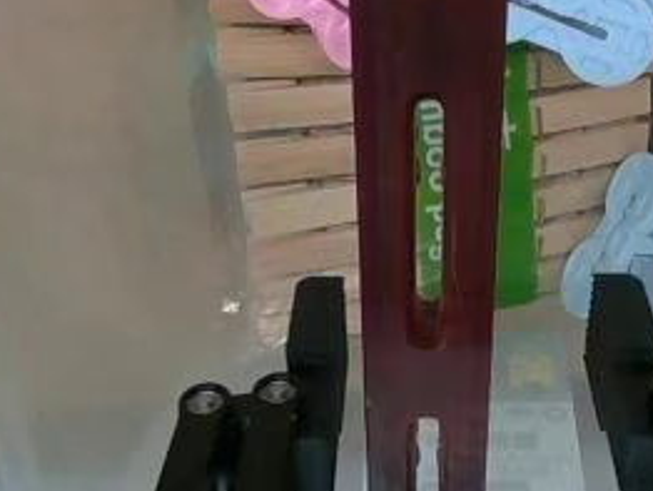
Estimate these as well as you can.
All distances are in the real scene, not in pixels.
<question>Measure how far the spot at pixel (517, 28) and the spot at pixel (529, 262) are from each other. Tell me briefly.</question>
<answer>Straight line: 8.5 centimeters.</answer>
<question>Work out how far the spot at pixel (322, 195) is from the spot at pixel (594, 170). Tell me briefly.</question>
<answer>The distance is about 8.2 centimeters.</answer>
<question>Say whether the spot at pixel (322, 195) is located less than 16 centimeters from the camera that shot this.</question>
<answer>No.</answer>
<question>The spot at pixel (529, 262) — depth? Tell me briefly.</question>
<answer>It's 29.7 centimeters away.</answer>
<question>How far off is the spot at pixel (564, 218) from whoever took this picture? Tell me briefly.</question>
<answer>It's 29.3 centimeters away.</answer>
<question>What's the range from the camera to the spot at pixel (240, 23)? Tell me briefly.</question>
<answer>That's 25.9 centimeters.</answer>
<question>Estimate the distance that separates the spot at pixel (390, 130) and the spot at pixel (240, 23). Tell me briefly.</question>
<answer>About 13.5 centimeters, straight-line.</answer>
